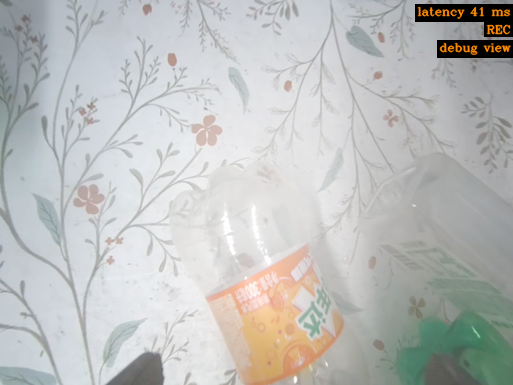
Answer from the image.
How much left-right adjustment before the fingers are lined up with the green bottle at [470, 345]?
right: 9.4 centimeters
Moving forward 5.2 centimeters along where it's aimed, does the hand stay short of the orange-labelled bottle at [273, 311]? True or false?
false
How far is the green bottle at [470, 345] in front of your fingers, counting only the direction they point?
roughly 3.9 centimeters
